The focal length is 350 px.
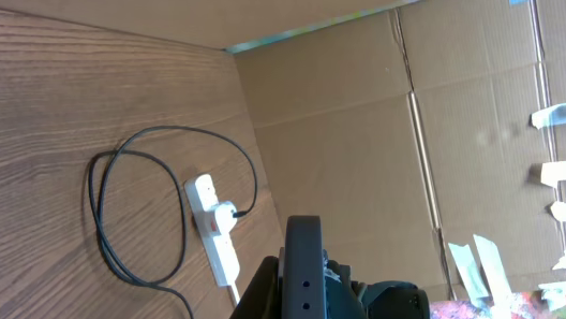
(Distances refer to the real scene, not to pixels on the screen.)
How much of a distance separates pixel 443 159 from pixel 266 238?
1.657 ft

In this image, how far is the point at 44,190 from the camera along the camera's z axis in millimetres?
383

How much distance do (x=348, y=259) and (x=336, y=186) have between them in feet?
0.725

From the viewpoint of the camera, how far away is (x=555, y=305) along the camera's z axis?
2.899 ft

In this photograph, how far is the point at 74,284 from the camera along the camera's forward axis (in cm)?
39.3

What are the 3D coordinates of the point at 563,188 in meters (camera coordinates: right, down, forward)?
(0.703, 0.073, 0.822)

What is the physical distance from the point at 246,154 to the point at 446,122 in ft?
1.699

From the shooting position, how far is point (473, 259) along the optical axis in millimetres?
911

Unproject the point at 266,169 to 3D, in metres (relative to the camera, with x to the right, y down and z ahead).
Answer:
(-0.046, 0.027, 1.012)

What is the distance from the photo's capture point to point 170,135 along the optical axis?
0.615m

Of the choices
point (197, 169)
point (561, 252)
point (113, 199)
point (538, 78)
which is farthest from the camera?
point (561, 252)

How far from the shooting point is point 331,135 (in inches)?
37.10

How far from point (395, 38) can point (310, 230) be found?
0.872 m

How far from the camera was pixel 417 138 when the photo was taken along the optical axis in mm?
887

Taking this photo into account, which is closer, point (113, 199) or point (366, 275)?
point (113, 199)

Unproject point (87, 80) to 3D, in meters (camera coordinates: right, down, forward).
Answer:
(-0.254, -0.104, 0.467)

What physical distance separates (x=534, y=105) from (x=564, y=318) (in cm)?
58.0

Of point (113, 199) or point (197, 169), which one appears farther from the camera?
point (197, 169)

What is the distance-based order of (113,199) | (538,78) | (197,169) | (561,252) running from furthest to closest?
(561,252) → (538,78) → (197,169) → (113,199)

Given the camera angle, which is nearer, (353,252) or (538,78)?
(538,78)

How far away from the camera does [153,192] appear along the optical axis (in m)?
0.543

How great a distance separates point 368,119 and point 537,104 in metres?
0.412

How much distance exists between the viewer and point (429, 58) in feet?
2.766
